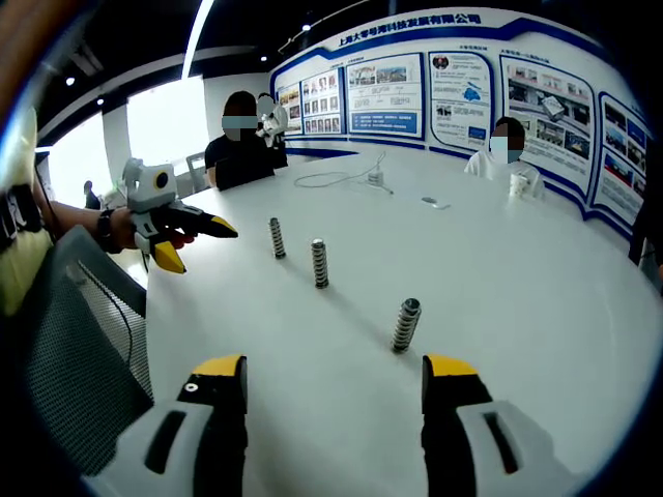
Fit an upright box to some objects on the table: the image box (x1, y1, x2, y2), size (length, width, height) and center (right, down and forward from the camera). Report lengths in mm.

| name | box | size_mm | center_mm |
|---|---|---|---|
| metal spring | [392, 298, 422, 352] | [15, 8, 58] | [57, 64, 155] |

